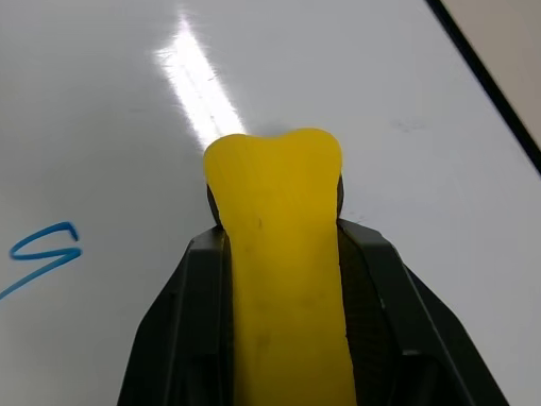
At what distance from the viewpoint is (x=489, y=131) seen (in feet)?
0.46

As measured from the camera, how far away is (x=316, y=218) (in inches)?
3.73

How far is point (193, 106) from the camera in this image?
0.13 m

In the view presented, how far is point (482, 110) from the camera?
0.461 ft

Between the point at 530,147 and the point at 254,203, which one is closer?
the point at 254,203

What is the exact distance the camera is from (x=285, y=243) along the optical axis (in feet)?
0.30

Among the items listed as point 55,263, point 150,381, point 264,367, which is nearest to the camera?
point 150,381

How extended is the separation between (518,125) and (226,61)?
9.7 centimetres

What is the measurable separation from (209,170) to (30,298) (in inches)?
2.62

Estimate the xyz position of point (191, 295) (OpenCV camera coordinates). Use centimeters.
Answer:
(-1.3, 1.5, 6.9)

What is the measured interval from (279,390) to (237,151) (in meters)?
0.05

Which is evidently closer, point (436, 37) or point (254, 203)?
point (254, 203)

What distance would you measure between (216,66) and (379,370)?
0.10 metres

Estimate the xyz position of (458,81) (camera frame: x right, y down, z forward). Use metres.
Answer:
(0.062, -0.040, 0.142)

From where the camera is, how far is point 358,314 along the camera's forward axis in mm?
78

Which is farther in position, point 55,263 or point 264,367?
point 55,263

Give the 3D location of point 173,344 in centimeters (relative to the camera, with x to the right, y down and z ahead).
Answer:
(-1.5, 2.1, 6.2)

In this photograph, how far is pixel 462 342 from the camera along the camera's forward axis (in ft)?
0.22

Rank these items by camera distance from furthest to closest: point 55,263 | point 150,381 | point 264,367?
1. point 55,263
2. point 264,367
3. point 150,381

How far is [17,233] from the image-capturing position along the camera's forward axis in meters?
0.12

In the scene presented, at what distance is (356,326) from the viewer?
80 mm

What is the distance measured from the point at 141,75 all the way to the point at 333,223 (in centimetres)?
8.1

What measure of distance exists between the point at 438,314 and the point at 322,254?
0.03 metres
